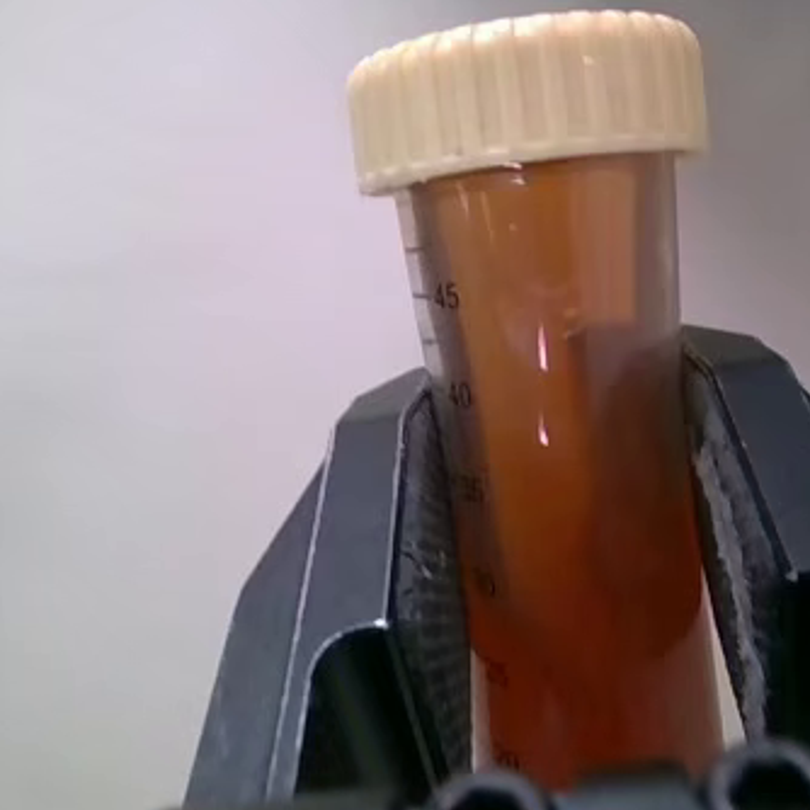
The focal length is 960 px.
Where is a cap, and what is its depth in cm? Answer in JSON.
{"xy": [525, 90], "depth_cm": 7.7}
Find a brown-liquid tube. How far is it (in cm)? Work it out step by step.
Location: (546, 263)
Endpoints: (453, 486), (686, 457)
Span in the image = √((686 − 453)² + (486 − 457)²) = 235 px
Real span ≈ 2.1 cm
Distance = focal length × real span / span in the image = 960 × 2.1 / 235 = 8.6 cm
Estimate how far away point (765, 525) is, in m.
0.066
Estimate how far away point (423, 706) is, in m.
0.064
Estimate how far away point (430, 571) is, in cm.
7.4
